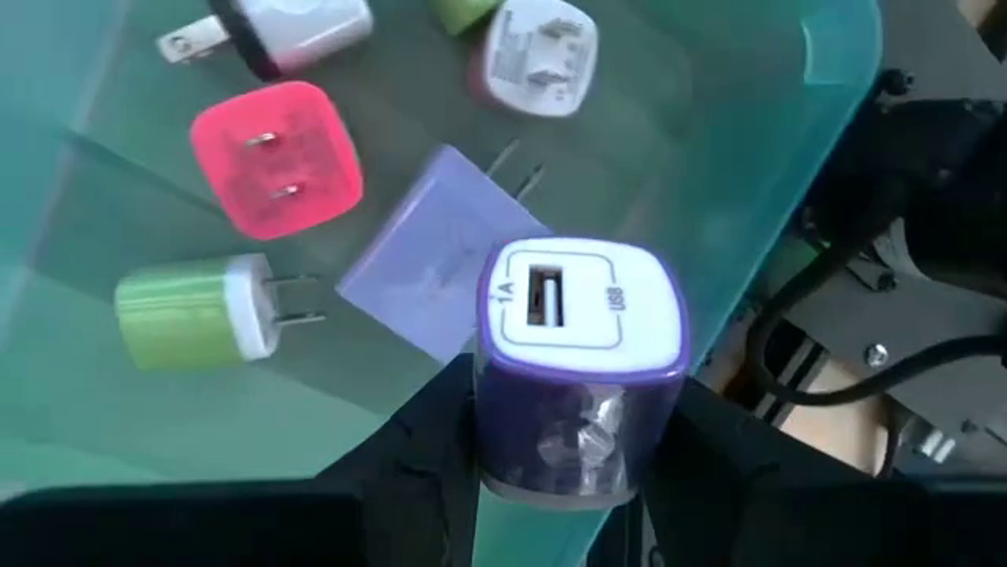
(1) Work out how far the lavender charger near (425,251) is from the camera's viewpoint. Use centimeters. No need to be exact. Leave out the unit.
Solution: 16
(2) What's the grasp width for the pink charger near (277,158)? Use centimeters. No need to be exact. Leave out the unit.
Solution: 4
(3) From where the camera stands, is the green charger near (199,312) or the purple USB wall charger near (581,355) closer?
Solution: purple USB wall charger
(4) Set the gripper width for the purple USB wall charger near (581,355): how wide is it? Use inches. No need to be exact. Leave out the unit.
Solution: 1
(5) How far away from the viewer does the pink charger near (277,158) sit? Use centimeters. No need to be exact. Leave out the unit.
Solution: 13
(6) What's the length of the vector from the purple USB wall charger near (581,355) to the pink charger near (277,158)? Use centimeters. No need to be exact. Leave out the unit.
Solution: 10
